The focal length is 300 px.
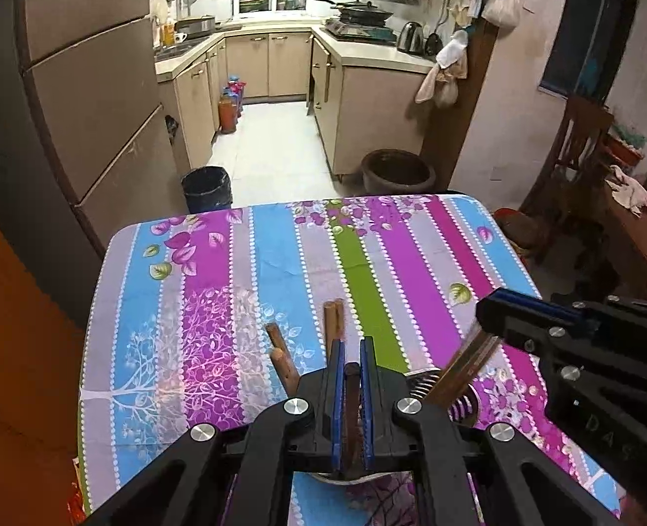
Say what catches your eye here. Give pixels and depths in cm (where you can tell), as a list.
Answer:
- black bin (208,189)
- coiled wire holder (462,406)
- striped floral cloth (302,251): 49.0 cm
- brown pot (398,172): 158.6 cm

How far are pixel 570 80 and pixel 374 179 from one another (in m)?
1.35

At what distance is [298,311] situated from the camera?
423mm

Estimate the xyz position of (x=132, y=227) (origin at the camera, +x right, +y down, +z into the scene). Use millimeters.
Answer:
(-380, -70, 513)

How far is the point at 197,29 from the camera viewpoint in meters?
1.83

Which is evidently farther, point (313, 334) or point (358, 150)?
point (358, 150)

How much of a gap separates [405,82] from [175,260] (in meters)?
1.39

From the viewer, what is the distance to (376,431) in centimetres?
7.2

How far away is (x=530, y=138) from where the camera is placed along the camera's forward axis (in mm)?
1299

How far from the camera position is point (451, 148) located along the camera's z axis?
139.0 cm

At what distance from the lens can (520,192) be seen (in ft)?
5.31

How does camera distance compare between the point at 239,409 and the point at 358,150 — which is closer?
the point at 239,409

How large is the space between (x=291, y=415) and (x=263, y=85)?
120.45 inches

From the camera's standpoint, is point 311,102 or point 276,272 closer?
point 276,272

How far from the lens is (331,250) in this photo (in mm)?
495

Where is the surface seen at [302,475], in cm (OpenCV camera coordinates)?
(-2.9, 24.1, 28.5)

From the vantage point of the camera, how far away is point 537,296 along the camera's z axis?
45.1 centimetres

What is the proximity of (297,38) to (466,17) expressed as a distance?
1823 mm
